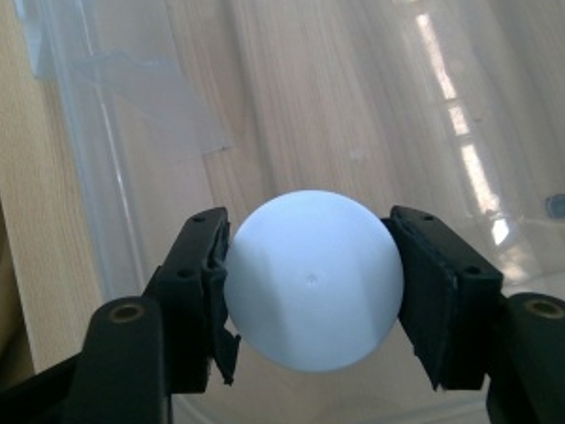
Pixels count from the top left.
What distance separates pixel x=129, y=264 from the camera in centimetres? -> 18.9 centimeters
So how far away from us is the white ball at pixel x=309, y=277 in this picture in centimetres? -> 7.8 centimeters
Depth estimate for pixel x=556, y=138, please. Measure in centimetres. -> 18.1 centimeters
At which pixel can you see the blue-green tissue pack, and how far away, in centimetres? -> There isn't a blue-green tissue pack in this view.
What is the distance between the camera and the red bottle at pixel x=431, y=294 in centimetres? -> No red bottle in view, so I can't say.
